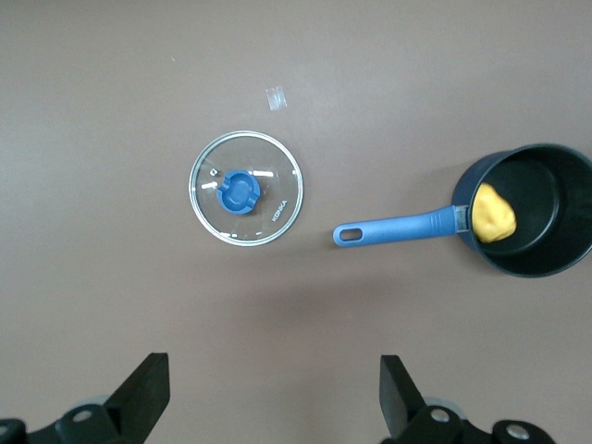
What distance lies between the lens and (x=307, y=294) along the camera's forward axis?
0.57 m

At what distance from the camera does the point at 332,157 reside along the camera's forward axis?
53.0cm

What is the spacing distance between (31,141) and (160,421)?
506 millimetres

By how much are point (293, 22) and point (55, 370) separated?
68.7 cm

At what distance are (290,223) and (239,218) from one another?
3.18 inches

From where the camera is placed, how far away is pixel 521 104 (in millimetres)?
502

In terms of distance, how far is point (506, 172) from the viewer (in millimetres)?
519

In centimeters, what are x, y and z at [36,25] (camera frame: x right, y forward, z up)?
(-38.3, 52.1, 29.3)

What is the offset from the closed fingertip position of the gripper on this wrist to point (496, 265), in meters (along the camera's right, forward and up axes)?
(0.264, 0.294, 0.011)

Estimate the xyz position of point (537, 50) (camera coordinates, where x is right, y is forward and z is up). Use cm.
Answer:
(32.9, 49.0, 24.2)

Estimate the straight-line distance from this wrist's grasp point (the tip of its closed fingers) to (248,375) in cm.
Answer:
47.6

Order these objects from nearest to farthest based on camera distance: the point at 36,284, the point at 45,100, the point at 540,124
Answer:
the point at 540,124 → the point at 45,100 → the point at 36,284

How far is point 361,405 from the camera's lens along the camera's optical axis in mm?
594

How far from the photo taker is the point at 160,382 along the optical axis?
0.14 meters

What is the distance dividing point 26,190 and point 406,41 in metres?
0.62

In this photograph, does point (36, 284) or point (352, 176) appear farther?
point (36, 284)

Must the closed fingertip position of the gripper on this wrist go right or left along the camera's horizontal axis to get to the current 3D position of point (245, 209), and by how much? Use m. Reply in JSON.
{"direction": "left", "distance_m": 0.064}

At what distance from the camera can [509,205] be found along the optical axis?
525mm

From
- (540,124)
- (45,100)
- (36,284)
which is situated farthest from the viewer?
(36,284)

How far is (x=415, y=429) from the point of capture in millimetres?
98

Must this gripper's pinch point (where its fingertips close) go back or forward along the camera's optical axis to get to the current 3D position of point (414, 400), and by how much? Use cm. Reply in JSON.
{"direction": "back", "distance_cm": 5.0}

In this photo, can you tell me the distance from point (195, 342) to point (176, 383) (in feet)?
0.28

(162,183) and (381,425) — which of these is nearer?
(162,183)

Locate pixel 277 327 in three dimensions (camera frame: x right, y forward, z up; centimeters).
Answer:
(-3.5, 57.9, -16.4)

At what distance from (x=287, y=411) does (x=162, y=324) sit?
0.838 feet

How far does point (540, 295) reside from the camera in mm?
547
